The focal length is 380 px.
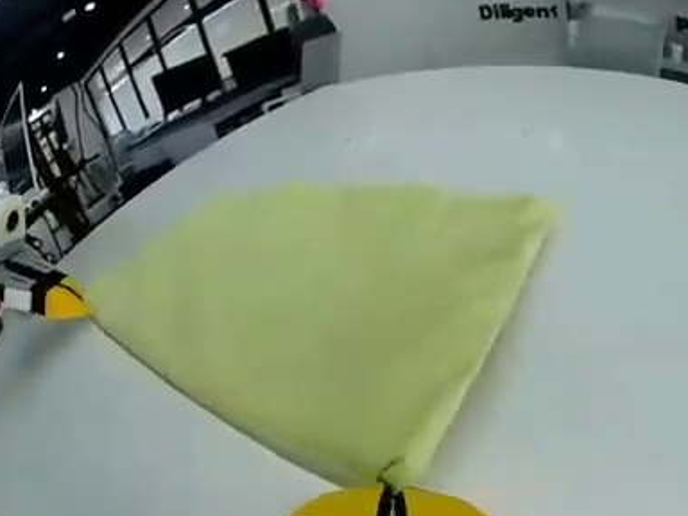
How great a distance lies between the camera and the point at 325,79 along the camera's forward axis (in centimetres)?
203.9

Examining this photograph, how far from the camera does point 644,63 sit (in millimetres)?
1055

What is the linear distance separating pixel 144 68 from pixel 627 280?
582.3 cm

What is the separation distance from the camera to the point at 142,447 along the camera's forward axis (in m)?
0.167

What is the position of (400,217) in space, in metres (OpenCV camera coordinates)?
(0.038, -0.028, 0.256)

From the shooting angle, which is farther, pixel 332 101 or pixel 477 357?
pixel 332 101

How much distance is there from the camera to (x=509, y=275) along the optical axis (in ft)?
0.588

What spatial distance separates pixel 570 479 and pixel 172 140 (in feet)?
8.563

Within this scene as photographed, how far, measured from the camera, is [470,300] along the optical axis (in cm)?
17.3

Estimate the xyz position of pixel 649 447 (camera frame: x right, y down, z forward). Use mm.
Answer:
(112, 66, 92)

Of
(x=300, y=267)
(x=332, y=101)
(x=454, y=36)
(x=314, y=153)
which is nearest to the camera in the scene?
(x=300, y=267)

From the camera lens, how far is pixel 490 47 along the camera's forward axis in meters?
2.088

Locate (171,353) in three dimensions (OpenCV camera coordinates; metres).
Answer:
(-0.113, 0.058, 0.221)

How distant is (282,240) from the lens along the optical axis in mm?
285

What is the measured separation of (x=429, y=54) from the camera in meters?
2.288

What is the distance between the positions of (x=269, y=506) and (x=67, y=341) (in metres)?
0.306

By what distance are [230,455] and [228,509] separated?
0.027 m

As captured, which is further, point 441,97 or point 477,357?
point 441,97

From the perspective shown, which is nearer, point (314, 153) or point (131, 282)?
point (131, 282)

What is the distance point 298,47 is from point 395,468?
2.729 meters

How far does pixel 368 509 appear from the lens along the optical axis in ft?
0.268

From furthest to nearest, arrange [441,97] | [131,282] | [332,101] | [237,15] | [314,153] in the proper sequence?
1. [237,15]
2. [332,101]
3. [441,97]
4. [314,153]
5. [131,282]

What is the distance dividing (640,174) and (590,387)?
0.234 meters
